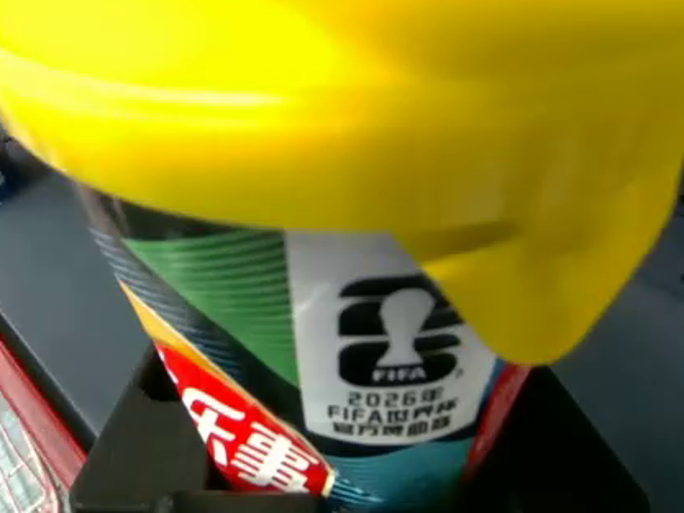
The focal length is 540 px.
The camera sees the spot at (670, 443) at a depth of 273 millimeters.
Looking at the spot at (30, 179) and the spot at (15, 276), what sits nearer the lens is the spot at (15, 276).
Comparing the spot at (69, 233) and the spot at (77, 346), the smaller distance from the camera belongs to the spot at (77, 346).
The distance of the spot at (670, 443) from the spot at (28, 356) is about 343 millimeters.
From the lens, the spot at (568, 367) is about 297 millimeters away.
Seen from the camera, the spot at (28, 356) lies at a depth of 304 millimeters.
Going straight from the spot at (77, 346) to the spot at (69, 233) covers 95 millimeters.
